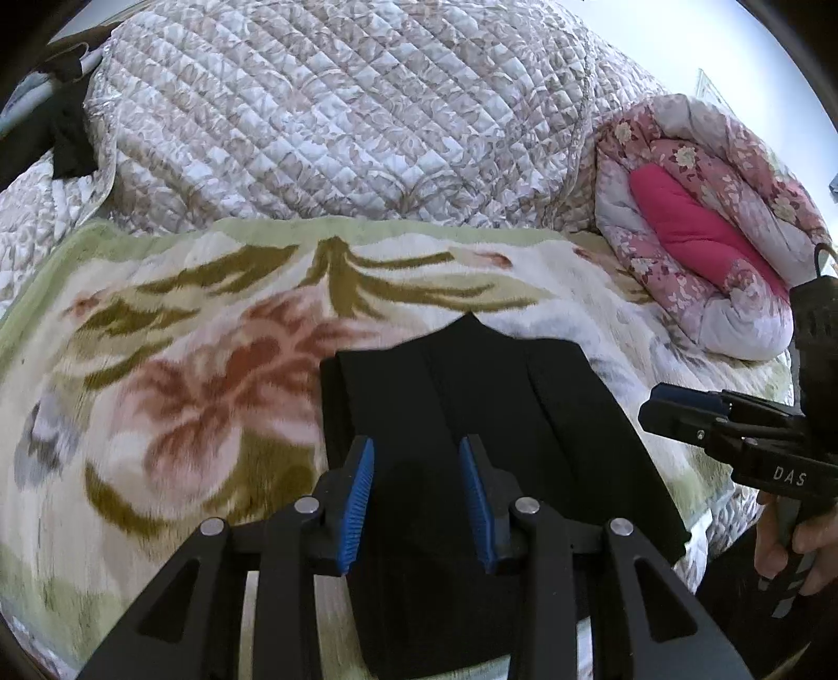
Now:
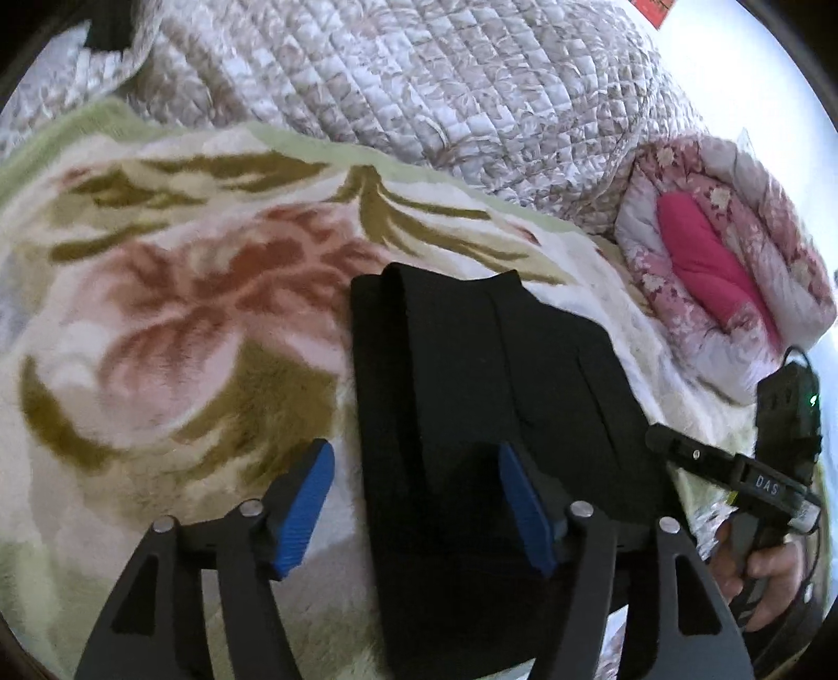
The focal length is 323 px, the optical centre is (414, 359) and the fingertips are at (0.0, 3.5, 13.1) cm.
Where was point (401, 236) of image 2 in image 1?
[369, 302]
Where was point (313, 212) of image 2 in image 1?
[286, 302]
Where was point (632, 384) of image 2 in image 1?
[614, 388]
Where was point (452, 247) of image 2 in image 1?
[418, 298]
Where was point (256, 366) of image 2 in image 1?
[253, 449]
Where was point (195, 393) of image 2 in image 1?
[214, 474]
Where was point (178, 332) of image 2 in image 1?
[196, 430]
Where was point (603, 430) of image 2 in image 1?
[563, 457]
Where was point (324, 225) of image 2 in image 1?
[296, 314]
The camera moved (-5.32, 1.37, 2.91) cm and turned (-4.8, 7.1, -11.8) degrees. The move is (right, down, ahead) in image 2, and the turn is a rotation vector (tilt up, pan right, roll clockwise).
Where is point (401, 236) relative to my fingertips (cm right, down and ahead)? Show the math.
Same point in image 1: (369, 302)
Lens distortion: small
With the camera's turn undone = (369, 302) rotated by (4.8, -7.1, 11.8) degrees = (342, 259)
Shift in x = 342 − 401 = -59 px
Pixels from centre = 342 − 414 = -72 px
Depth = (focal length × move right − pixels from centre × move ahead) / shift = (323 × (-5.32) − (-72) × 2.91) / (-59) = (-1718.36 − (-209.52)) / (-59) = -1508.84 / (-59) = 25.6 cm
Right of the camera ≈ -1.1 cm
Down from the camera ≈ -10.3 cm
From the fingertips = (right, down, depth) − fingertips = (-1.1, -10.3, 25.6) − (0.0, 3.5, 13.1) = (-1.1, -13.8, 12.5) cm
Between the fingers? no
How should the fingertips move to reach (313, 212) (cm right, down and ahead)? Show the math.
Same point in image 1: (286, 302)
Lens distortion: large, but it mostly cancels out here
With the camera's turn undone = (286, 302) rotated by (4.8, -7.1, 11.8) degrees = (253, 238)
Shift in x = 253 − 313 = -60 px
Pixels from centre = 253 − 414 = -161 px
Depth = (focal length × move right − pixels from centre × move ahead) / shift = (323 × (-5.32) − (-161) × 2.91) / (-60) = (-1718.36 − (-468.51)) / (-60) = -1249.85 / (-60) = 20.8 cm
Right of the camera ≈ -7.3 cm
Down from the camera ≈ -10.7 cm
From the fingertips = (right, down, depth) − fingertips = (-7.3, -10.7, 20.8) − (0.0, 3.5, 13.1) = (-7.3, -14.2, 7.7) cm
Between the fingers? no
